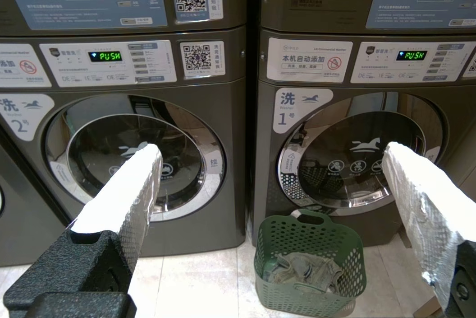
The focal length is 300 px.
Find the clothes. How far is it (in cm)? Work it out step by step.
Pixel: (302, 271)
Opposite edges: (274, 265), (337, 279)
Span in the image = sqrt((337 - 274)^2 + (279 - 265)^2) = 65 px
Real span: about 26.1 cm
Distance = focal length * real span / span in the image = 300 * 26.1 / 65 = 120.5 cm
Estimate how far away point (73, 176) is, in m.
0.912
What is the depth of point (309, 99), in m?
0.768
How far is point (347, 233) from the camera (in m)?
1.115
